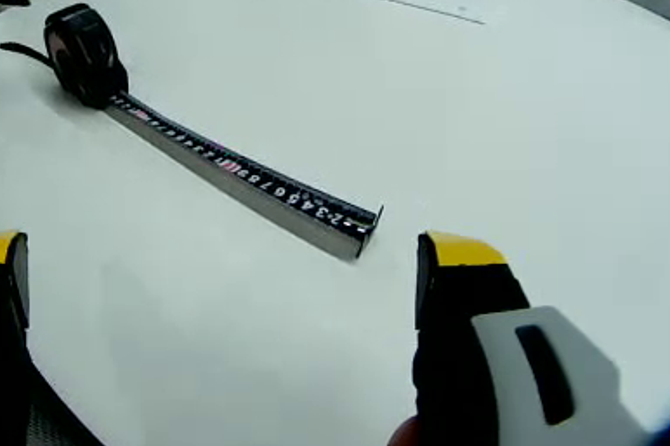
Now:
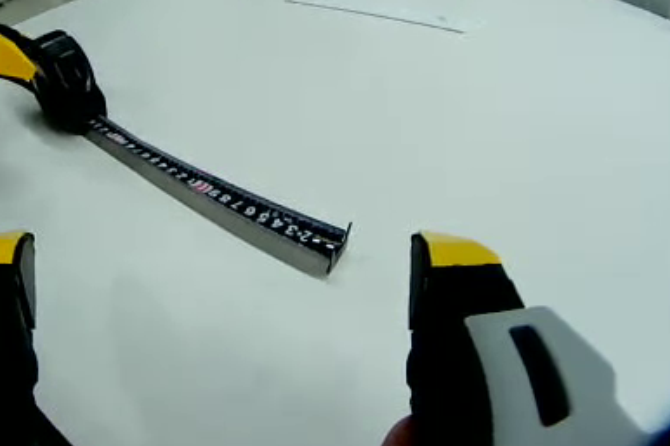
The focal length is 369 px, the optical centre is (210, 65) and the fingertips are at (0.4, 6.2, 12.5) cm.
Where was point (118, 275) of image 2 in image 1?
[138, 257]
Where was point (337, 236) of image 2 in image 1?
[368, 220]
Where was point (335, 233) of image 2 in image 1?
[366, 216]
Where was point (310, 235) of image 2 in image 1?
[340, 218]
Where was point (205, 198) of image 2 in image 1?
[233, 178]
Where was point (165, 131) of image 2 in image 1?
[190, 107]
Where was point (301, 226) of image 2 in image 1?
[331, 209]
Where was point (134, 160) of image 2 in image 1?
[158, 137]
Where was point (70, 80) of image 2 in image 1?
[93, 55]
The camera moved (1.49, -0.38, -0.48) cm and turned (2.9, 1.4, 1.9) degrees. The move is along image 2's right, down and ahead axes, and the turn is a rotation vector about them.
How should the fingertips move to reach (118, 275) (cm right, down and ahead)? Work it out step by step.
Match in image 1: (138, 257)
Lens distortion: too large to triangulate
Estimated depth ≈ 19.0 cm
Right of the camera ≈ -5.5 cm
Down from the camera ≈ 12.5 cm
From the fingertips = (right, down, depth) - fingertips = (-5.5, 12.5, 19.0) - (0.4, 6.2, 12.5) = (-5.9, 6.3, 6.5) cm
If I closed now, would that point be between the fingertips? no
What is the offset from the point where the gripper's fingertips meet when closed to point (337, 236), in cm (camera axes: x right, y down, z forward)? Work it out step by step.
Match in image 1: (368, 220)
Lens distortion: too large to triangulate
Estimated depth ≈ 18.3 cm
Right of the camera ≈ 7.1 cm
Down from the camera ≈ 9.7 cm
From the fingertips = (right, down, depth) - fingertips = (7.1, 9.7, 18.3) - (0.4, 6.2, 12.5) = (6.7, 3.5, 5.8) cm
If I closed now, would that point be between the fingertips? no
